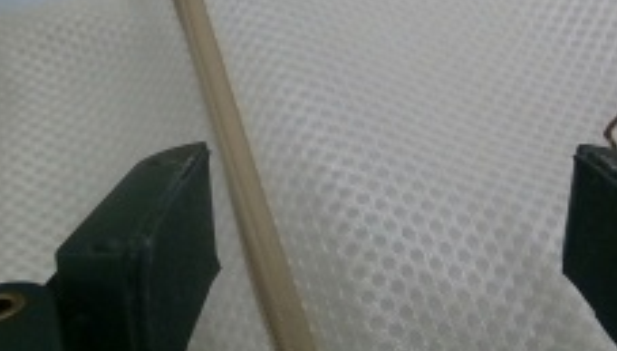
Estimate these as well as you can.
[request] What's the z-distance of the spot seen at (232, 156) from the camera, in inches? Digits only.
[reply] 6.2
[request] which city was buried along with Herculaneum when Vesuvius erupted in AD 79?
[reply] Pompeii was buried in that eruption.
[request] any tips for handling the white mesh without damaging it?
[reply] Pinch a loose fold gently and lift slowly so the holes don't snag or tear.
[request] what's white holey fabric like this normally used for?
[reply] Mesh like this is normally used where air or water needs to pass through, such as in laundry bags or breathable covers.
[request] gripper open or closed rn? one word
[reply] Open
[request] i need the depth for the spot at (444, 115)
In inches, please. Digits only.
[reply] 6.2
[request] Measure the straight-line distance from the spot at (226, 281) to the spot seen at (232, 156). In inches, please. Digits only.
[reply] 1.3
